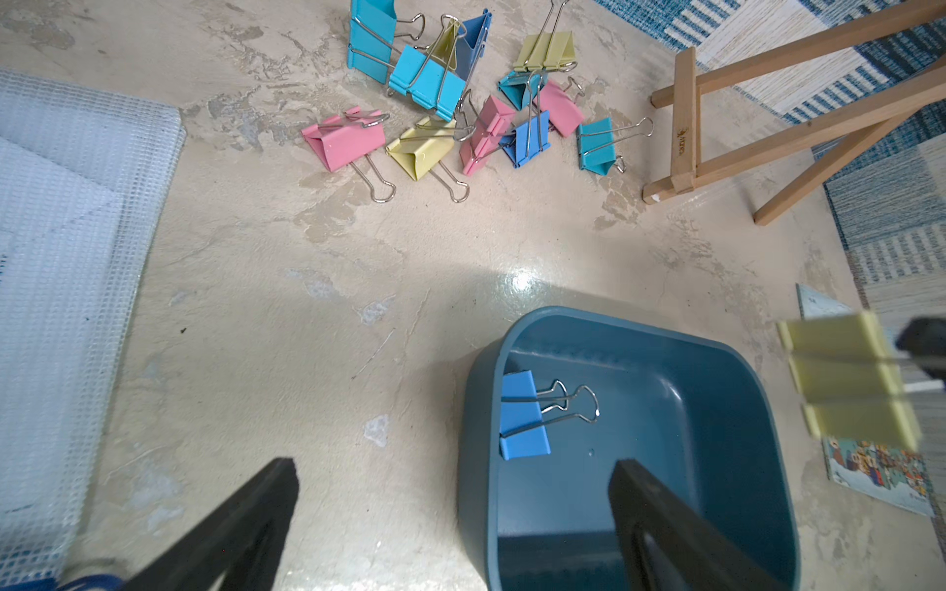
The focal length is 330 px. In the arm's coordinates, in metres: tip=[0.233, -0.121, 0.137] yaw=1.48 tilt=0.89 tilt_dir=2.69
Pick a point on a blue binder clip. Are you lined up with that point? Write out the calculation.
Blue binder clip: at (596, 134)
Spot straight below the gripper: (377, 442)
Offset right in the picture ≈ 0.198 m
Offset up in the picture ≈ 0.271 m
Picture right, in the arm's axes = (cos(yaw), sin(yaw)) = (cos(1.48), sin(1.48)) = (0.091, 0.996)
Picture up, in the arm's axes = (-sin(yaw), cos(yaw)) = (-0.996, 0.091)
Move = offset right × picture right + offset up × picture up = 0.198 × (0.091, 0.996) + 0.271 × (-0.996, 0.091) = (-0.252, 0.222) m
Goal = tip + move = (0.233, -0.121) + (-0.252, 0.222) = (-0.019, 0.101) m
Distance to move = √((-0.252)² + 0.222²) = 0.336 m
Lined up (within 0.02 m)? 0.336 ≥ 0.02, so no
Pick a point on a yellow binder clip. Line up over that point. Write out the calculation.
Yellow binder clip: at (547, 52)
Spot straight below the gripper: (377, 442)
Offset right in the picture ≈ 0.124 m
Offset up in the picture ≈ 0.317 m
Picture right, in the arm's axes = (cos(yaw), sin(yaw)) = (cos(1.48), sin(1.48)) = (0.091, 0.996)
Picture up, in the arm's axes = (-sin(yaw), cos(yaw)) = (-0.996, 0.091)
Move = offset right × picture right + offset up × picture up = 0.124 × (0.091, 0.996) + 0.317 × (-0.996, 0.091) = (-0.304, 0.152) m
Goal = tip + move = (0.233, -0.121) + (-0.304, 0.152) = (-0.071, 0.031) m
Distance to move = √((-0.304)² + 0.152²) = 0.340 m
Already lined up (within 0.02 m)? 0.340 ≥ 0.02, so no
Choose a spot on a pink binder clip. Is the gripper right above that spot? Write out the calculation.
Pink binder clip: at (553, 101)
Spot straight below the gripper: (377, 442)
Offset right in the picture ≈ 0.143 m
Offset up in the picture ≈ 0.285 m
Picture right, in the arm's axes = (cos(yaw), sin(yaw)) = (cos(1.48), sin(1.48)) = (0.091, 0.996)
Picture up, in the arm's axes = (-sin(yaw), cos(yaw)) = (-0.996, 0.091)
Move = offset right × picture right + offset up × picture up = 0.143 × (0.091, 0.996) + 0.285 × (-0.996, 0.091) = (-0.271, 0.168) m
Goal = tip + move = (0.233, -0.121) + (-0.271, 0.168) = (-0.038, 0.047) m
Distance to move = √((-0.271)² + 0.168²) = 0.319 m
Lined up (within 0.02 m)? 0.319 ≥ 0.02, so no
